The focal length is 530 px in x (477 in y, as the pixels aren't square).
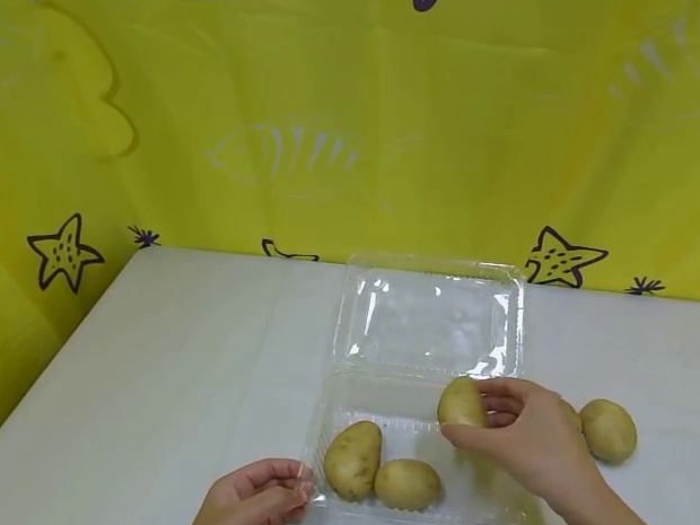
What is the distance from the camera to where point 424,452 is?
45.9 centimetres

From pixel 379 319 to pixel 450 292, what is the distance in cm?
7.6

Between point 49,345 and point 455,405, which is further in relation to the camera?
point 49,345

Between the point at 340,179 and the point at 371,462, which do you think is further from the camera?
the point at 340,179

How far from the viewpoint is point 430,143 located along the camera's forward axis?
510 millimetres

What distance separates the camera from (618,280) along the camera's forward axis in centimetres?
58.9

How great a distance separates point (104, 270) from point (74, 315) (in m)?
0.071

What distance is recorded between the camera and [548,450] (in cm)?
32.8

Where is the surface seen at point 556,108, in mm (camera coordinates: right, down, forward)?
(176, -145, 457)

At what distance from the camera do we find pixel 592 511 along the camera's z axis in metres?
0.297

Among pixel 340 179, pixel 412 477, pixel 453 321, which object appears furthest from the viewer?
pixel 340 179

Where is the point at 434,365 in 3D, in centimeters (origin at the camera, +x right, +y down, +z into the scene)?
(8.0, 10.8, 49.4)

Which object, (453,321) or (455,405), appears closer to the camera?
(455,405)

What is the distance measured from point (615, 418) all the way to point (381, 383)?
0.208 metres

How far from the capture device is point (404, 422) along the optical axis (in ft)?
1.575

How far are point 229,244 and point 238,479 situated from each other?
0.352 meters

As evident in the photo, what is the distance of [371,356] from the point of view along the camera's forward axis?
0.504 meters

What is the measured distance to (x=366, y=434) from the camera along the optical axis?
446 mm

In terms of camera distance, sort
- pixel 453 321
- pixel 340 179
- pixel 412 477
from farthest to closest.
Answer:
pixel 340 179, pixel 453 321, pixel 412 477

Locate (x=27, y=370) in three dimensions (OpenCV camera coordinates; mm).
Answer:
(-336, 125, 562)

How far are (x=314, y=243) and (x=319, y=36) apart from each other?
0.263m

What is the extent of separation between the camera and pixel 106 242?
67.5 cm

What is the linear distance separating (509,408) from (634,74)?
311 millimetres
